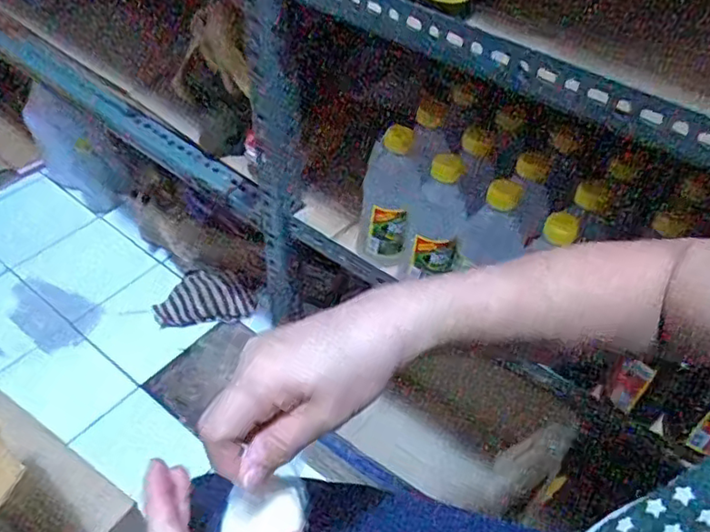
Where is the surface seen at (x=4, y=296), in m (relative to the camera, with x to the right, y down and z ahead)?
(-0.668, 0.057, 1.170)

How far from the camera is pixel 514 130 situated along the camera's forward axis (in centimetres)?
49.7

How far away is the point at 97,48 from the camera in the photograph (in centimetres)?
91.0

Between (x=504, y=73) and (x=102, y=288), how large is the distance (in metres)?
0.983

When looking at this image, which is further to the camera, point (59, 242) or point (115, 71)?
point (59, 242)

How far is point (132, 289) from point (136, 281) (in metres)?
0.020

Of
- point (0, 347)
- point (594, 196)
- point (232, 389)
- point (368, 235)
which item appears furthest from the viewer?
point (0, 347)

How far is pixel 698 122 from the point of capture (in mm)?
369

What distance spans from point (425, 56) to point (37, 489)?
63.3 centimetres

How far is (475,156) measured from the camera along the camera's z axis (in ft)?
1.819

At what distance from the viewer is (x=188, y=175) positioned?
87.1cm

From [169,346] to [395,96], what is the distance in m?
0.735

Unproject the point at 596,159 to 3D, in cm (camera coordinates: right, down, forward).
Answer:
(18.7, -8.2, 45.7)

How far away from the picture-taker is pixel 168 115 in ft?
3.076

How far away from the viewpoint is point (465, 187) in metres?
0.592

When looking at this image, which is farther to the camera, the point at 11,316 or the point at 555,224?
the point at 11,316

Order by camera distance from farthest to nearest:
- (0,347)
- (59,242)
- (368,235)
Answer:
(59,242) → (0,347) → (368,235)

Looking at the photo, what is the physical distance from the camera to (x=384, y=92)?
56.1cm

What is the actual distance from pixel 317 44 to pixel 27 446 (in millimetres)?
582

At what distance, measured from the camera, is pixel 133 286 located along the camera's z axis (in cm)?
120.0

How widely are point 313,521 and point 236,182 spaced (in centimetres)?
58.4

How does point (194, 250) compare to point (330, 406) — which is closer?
point (330, 406)

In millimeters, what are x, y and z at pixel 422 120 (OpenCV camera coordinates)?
(63, -137, 560)
